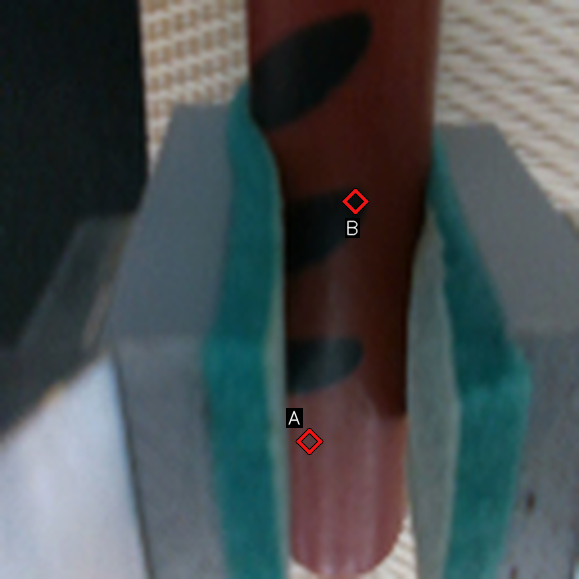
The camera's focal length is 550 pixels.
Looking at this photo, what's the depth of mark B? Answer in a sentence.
The distance between the lens and mark B is 6.5 cm.
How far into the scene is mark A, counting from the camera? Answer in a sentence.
Relative to the camera, mark A sits at a depth of 7.8 cm.
